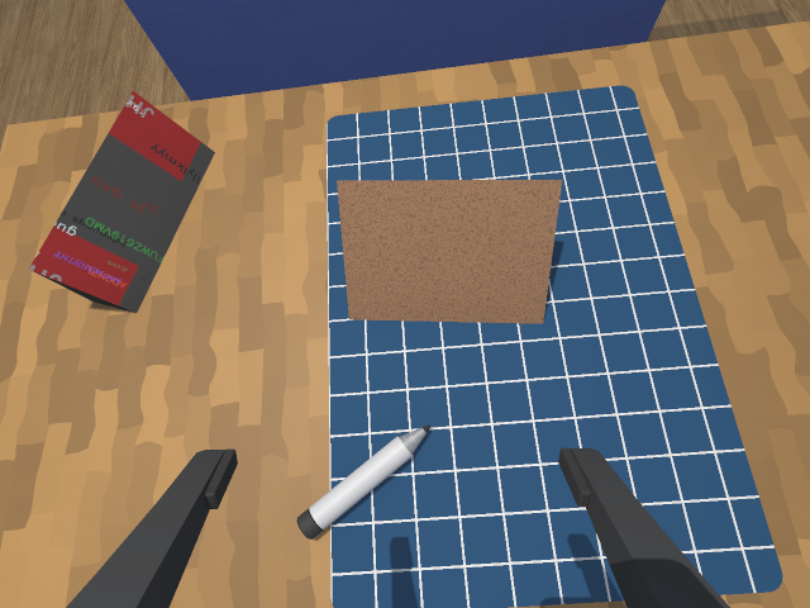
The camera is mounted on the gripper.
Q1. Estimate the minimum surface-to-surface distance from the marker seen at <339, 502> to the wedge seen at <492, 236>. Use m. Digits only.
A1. 0.069

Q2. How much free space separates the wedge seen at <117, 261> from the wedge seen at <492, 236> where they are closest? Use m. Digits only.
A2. 0.137

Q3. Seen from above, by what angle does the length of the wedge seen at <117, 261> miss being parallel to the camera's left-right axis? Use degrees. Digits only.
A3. 75

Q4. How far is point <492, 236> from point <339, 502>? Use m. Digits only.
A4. 0.181

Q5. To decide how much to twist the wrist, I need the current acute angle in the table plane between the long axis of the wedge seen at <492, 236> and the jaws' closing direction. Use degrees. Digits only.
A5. 3

